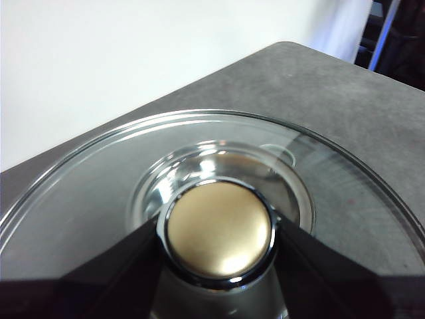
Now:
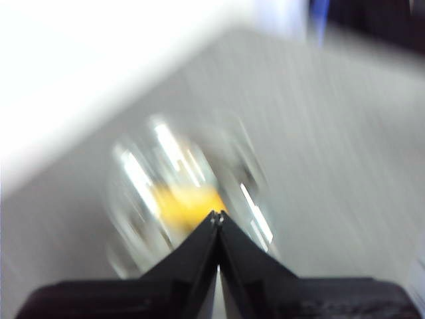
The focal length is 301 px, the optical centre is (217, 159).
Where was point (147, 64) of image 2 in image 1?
[188, 58]
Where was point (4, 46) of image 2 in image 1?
[45, 11]
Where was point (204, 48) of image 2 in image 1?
[249, 51]
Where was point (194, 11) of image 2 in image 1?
[245, 12]
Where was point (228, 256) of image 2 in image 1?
on the gripper
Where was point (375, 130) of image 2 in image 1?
out of view
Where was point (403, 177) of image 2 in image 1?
out of view
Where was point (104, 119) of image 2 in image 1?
[135, 109]
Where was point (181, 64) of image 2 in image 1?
[223, 64]
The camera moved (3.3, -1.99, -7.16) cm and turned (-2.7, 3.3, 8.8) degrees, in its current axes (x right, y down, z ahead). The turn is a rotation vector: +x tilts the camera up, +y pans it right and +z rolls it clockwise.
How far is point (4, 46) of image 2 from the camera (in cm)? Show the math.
Match in image 1: (45, 11)
Lens distortion: small
With the camera's turn undone = (45, 11) rotated by (2.7, -3.3, -8.8) degrees = (-7, 18)
Disparity in y = 18 - 46 = -28 px
Pixels from centre = 18 - 159 = -141 px
Depth = (focal length * move down - pixels from centre * move ahead) / disparity = (301 * (-1.99) - (-141) * (-7.16)) / (-28) = (-598.99 - 1009.56) / (-28) = -1608.55 / (-28) = 57.4 cm
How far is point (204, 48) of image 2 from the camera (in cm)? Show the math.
Match in image 1: (249, 51)
Lens distortion: small
With the camera's turn undone = (249, 51) rotated by (2.7, -3.3, -8.8) degrees = (214, 33)
Disparity in y = 33 - 48 = -15 px
Pixels from centre = 33 - 159 = -126 px
Depth = (focal length * move down - pixels from centre * move ahead) / disparity = (301 * (-1.99) - (-126) * (-7.16)) / (-15) = (-598.99 - 902.16) / (-15) = -1501.15 / (-15) = 100.1 cm
